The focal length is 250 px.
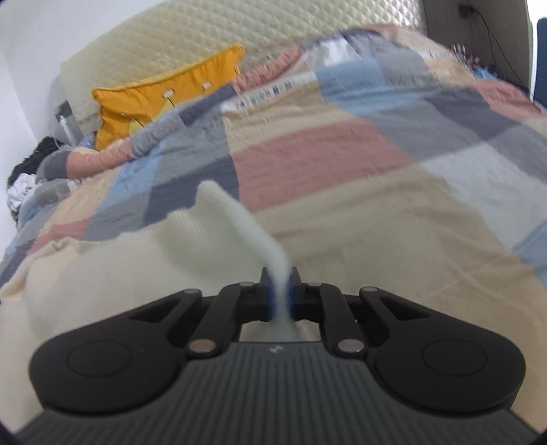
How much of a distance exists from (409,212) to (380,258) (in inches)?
2.70

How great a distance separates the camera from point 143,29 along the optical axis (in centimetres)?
73.8

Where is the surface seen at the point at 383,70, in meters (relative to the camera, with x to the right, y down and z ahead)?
(0.254, -0.345, 0.510)

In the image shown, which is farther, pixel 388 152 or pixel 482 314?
pixel 388 152

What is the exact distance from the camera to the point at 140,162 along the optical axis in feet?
1.834

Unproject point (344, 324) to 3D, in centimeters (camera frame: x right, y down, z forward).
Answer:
(1.9, 3.3, 6.7)

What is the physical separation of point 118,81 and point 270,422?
48.55 inches

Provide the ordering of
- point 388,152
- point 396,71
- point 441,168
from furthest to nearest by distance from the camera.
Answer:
point 396,71 → point 388,152 → point 441,168

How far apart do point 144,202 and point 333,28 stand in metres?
0.986

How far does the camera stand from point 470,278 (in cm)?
15.8

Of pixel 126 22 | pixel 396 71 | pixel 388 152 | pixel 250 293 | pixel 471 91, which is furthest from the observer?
pixel 126 22

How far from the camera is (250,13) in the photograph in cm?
77.2

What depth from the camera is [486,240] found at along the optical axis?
17.7 centimetres

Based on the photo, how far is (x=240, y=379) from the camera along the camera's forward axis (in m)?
0.045

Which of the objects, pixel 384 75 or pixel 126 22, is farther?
pixel 126 22

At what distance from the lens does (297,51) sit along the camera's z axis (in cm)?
63.5

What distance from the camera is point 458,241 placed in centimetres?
18.9

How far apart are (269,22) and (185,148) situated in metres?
0.693

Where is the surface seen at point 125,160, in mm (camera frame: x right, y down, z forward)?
(-421, -141, 590)

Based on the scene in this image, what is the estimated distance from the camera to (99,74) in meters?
0.800

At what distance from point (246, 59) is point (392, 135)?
0.783m

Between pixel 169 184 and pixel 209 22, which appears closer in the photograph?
pixel 169 184

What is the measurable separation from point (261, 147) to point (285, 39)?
28.72 inches
